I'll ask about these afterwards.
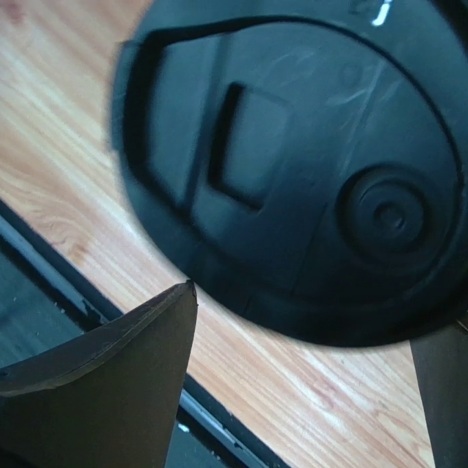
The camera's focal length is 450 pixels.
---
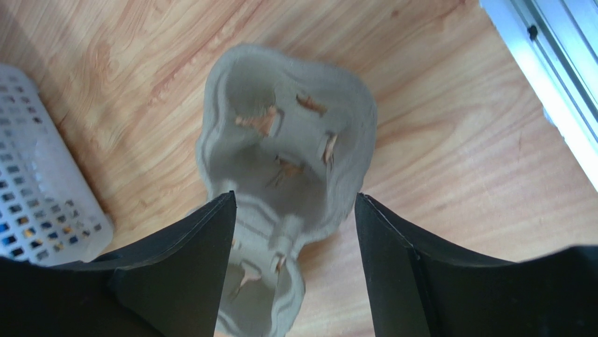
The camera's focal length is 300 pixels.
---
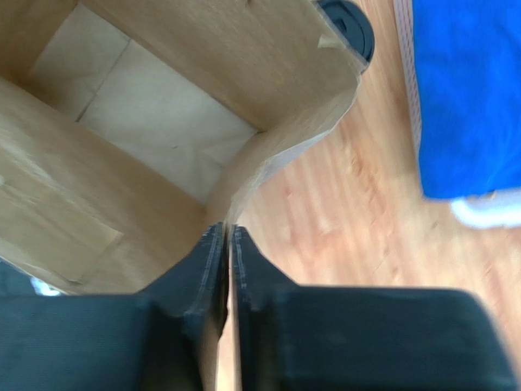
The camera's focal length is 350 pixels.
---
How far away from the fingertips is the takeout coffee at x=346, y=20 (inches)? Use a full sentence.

From the fingertips, the distance to the takeout coffee at x=346, y=20 comes to 11.6 inches.

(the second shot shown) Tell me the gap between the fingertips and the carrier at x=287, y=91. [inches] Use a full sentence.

The gap between the jaw tips and the carrier at x=287, y=91 is about 3.1 inches.

